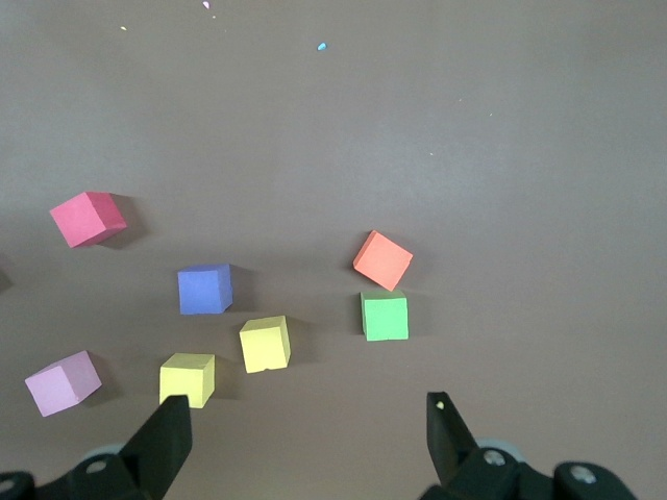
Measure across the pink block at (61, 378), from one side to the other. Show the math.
Real size ~ 6.5 cm
Opposite edges: (54, 364), (74, 404)
Size in the image = sqrt((74 - 54)**2 + (404 - 364)**2) = 45 px
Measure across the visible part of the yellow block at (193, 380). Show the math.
Real size ~ 7.7 cm
Opposite edges: (159, 380), (214, 380)
Size in the image = 214 - 159 = 55 px
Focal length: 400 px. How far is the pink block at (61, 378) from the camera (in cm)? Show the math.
Depth = focal length * real size / size in the image = 400 * 6.5 / 45 = 57.8 cm
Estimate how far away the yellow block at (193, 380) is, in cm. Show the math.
Depth = focal length * real size / size in the image = 400 * 7.7 / 55 = 56.0 cm
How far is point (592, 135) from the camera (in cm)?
58.2
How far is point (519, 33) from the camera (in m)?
0.568
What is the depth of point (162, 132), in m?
0.595
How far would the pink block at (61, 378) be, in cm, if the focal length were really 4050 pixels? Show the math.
Depth = focal length * real size / size in the image = 4050 * 6.5 / 45 = 585.0 cm
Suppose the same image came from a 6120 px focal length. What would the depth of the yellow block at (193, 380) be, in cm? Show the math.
Depth = focal length * real size / size in the image = 6120 * 7.7 / 55 = 856.8 cm
